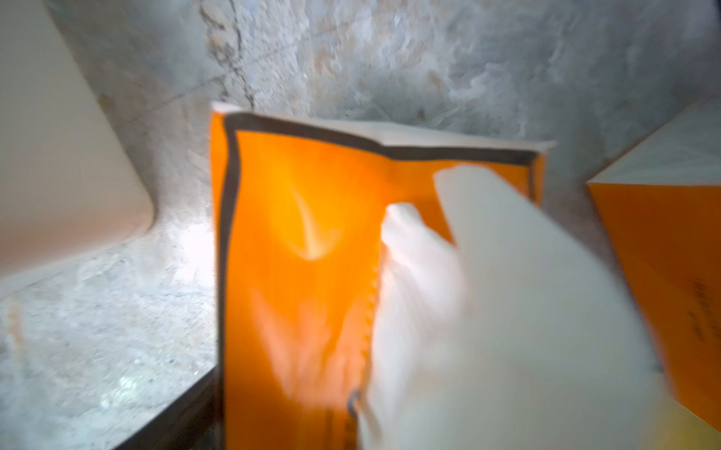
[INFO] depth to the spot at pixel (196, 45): 11.7 cm
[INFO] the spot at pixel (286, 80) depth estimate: 12.2 cm
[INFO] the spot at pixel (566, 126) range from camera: 13.7 cm
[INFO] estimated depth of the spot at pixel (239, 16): 11.6 cm
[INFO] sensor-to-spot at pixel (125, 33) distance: 11.4 cm
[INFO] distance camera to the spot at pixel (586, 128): 13.8 cm
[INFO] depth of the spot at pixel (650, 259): 12.3 cm
